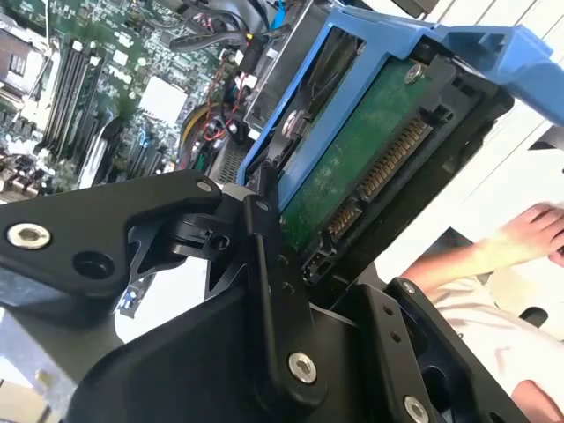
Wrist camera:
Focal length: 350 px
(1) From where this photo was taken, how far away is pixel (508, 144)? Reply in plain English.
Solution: The distance between the lens and pixel (508, 144) is 46.7 cm.
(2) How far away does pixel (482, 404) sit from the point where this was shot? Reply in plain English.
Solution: Along the camera's viewing axis, pixel (482, 404) is 8.2 cm out.
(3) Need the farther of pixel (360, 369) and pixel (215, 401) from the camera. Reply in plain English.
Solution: Of pixel (360, 369) and pixel (215, 401), the one farther from the camera is pixel (360, 369).
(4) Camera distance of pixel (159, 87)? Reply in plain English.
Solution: Pixel (159, 87) lies at roughly 40.7 cm from the camera.
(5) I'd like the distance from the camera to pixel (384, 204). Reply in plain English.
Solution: The image puts pixel (384, 204) at a depth of 9.9 cm.
